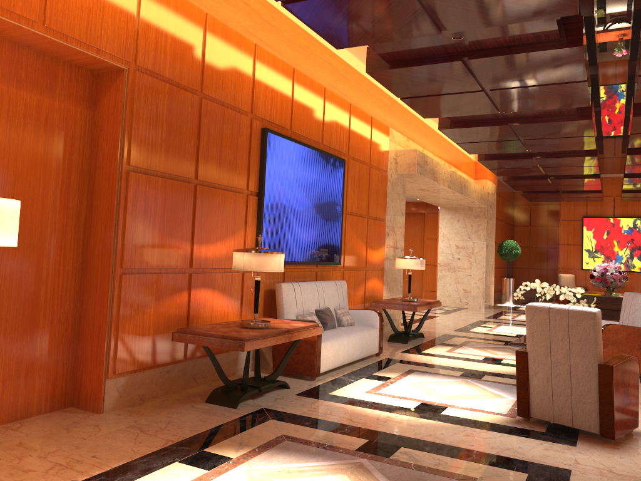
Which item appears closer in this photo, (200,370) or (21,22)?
(21,22)

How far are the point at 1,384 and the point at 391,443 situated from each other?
2.70m

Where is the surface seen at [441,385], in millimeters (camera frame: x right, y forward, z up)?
(1216, 5599, -1687)

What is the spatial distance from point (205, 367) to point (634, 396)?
3.61 metres

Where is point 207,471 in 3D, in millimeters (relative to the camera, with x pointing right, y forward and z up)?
(-646, 3173, -1447)

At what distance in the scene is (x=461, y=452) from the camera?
12.1ft

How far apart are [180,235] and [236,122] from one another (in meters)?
1.36

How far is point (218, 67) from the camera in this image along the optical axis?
5260 millimetres

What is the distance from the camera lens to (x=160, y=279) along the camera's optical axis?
4.62 m

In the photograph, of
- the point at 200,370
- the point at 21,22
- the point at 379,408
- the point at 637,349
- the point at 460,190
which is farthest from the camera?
the point at 460,190

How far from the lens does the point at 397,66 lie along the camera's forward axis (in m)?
5.94

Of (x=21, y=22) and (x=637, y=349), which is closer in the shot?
(x=21, y=22)

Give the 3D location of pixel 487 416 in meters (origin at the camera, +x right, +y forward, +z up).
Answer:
(1.37, 4.56, -1.63)

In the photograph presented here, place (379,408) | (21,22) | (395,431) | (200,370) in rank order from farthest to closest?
(200,370) → (379,408) → (395,431) → (21,22)

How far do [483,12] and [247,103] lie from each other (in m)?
2.44

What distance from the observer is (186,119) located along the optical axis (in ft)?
16.0

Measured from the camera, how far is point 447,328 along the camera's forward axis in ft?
33.6

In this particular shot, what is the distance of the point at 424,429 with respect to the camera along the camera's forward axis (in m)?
4.14

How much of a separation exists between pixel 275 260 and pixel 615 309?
7.90 metres

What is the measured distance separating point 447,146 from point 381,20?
8.33 m

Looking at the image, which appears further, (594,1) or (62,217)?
(594,1)

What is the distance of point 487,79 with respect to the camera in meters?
6.15

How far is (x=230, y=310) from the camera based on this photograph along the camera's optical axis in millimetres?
5475
